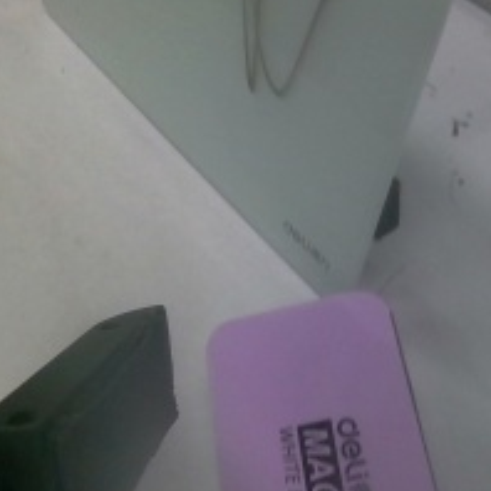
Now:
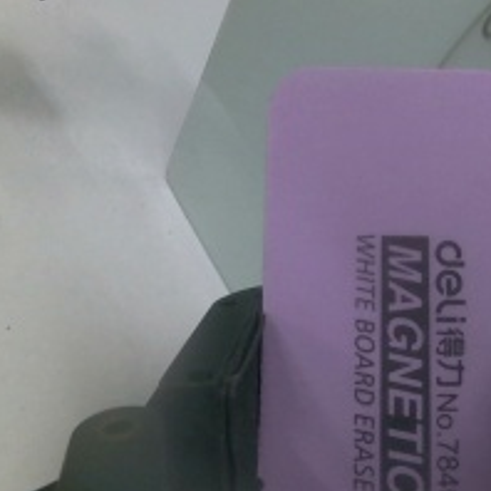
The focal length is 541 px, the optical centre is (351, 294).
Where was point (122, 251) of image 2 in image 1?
[15, 108]
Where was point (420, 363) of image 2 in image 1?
moved
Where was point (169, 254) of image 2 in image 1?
[68, 95]
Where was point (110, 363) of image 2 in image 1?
[25, 231]
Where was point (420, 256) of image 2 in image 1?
moved
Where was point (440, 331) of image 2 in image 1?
moved
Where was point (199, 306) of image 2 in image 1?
[112, 141]
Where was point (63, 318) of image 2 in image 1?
out of view
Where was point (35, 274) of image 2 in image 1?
out of view
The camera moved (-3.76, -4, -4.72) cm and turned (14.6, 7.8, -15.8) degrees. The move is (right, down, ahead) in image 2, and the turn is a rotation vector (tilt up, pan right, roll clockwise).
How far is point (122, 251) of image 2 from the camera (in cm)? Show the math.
In image 1: (15, 108)
Lens distortion: small
Without the rotation = (15, 108) rotated by (-14.6, -7.8, 15.8) degrees = (-17, 148)
Parallax in x = -17 - 122 = -139 px
Pixels from centre = -17 - 351 = -368 px
Depth = (focal length * move right - pixels from centre * move ahead) / parallax = (541 * (-3.76) - (-368) * (-4.72)) / (-139) = (-2034.16 - 1736.96) / (-139) = -3771.12 / (-139) = 27.1 cm
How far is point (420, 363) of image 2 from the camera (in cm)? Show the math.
In image 1: it moved, so can't triangulate
Depth ~ 8.1 cm
